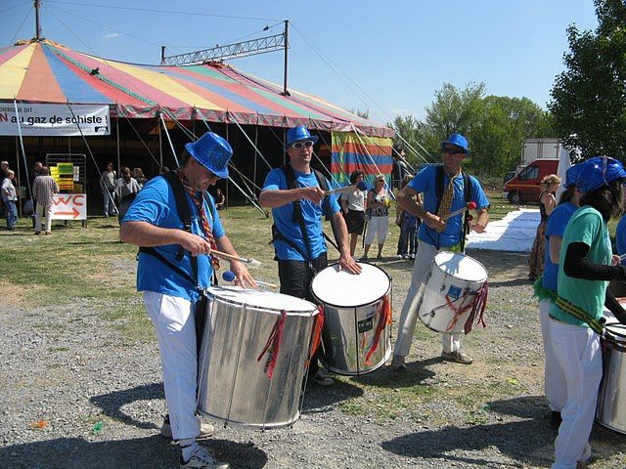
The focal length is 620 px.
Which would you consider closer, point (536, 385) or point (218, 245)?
point (218, 245)

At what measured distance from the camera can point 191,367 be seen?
11.2ft

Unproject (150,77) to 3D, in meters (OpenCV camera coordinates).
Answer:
(-5.49, -5.30, 20.88)

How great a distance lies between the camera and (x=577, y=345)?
11.1 feet

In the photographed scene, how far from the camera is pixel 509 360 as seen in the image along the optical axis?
5.88m

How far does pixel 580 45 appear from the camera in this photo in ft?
40.9

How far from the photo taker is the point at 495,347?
20.5ft

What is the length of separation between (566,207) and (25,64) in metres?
18.4

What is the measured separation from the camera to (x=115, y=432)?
13.5 ft

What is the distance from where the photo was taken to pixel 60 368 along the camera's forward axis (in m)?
5.35

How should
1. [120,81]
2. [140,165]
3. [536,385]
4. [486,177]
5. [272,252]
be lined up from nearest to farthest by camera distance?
[536,385] → [272,252] → [120,81] → [140,165] → [486,177]

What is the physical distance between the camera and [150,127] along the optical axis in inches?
857

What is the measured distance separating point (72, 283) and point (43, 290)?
0.54 metres

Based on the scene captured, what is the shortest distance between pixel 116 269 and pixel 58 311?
9.38 ft

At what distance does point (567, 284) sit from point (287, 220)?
2112mm

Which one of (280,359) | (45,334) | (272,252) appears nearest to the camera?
(280,359)

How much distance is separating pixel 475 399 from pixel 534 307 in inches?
145

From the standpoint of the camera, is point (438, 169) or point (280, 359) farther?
point (438, 169)

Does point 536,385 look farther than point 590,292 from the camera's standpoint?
Yes

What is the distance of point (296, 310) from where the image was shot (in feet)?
11.1

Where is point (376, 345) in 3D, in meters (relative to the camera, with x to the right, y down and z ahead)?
(0.47, 0.82, 4.57)

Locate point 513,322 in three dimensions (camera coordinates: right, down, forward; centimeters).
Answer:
(235, 104, 729)

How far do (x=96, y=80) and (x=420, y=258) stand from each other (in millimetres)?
15844
